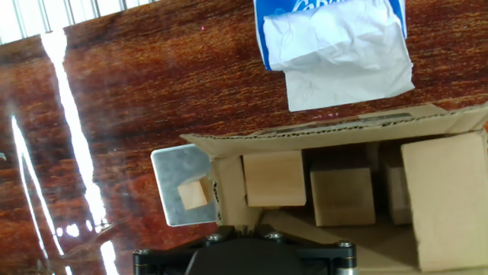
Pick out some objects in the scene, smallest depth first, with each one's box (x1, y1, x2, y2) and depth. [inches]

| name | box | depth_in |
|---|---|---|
| cardboard box | [182, 104, 488, 274] | 9.9 |
| wooden block | [381, 149, 412, 225] | 13.3 |
| white tissue | [264, 0, 414, 112] | 13.7 |
| wooden block | [310, 163, 375, 226] | 14.1 |
| wooden block | [242, 150, 306, 207] | 14.4 |
| wooden block | [178, 175, 213, 210] | 16.3 |
| silver metal tray | [151, 144, 217, 227] | 17.7 |

